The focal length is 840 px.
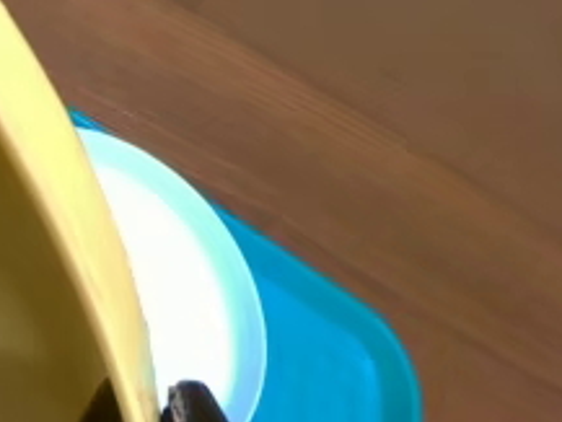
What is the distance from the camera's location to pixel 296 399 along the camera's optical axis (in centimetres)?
47.6

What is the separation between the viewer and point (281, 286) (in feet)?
1.677

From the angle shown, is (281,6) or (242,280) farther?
(281,6)

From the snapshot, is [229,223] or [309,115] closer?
[229,223]

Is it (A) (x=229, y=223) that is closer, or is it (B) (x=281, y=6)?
(A) (x=229, y=223)

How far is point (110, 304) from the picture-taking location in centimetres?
7.2

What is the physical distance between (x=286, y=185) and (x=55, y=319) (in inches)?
19.06

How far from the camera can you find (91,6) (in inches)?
21.34

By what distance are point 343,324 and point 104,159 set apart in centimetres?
17.9

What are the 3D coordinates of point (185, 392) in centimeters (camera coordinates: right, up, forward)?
(-1.0, -1.9, 8.9)

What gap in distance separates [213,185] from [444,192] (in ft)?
0.804

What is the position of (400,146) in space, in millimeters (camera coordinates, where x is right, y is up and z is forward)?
(93, 54, 697)

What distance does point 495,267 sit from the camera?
694 mm

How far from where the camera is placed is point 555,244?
0.776m

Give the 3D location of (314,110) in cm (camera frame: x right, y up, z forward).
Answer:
(2.4, 7.8, 64.6)

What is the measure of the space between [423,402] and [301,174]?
165 mm

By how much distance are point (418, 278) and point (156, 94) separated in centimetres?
22.7

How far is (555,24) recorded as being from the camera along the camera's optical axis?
0.623m

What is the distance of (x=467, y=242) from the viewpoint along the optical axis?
0.685 meters

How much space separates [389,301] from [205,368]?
0.604 feet

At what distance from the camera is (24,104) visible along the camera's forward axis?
71mm
